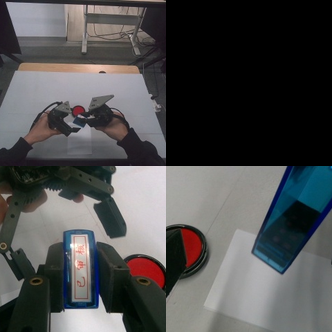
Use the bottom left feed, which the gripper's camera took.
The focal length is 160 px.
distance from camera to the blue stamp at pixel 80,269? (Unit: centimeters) 8.8 centimeters
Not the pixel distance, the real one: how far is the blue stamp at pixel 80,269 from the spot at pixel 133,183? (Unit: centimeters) 33.8 centimeters
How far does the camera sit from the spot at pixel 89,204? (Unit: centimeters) 32.9 centimeters
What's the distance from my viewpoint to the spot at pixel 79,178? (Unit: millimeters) 137 millimeters
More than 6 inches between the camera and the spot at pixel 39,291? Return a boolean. false
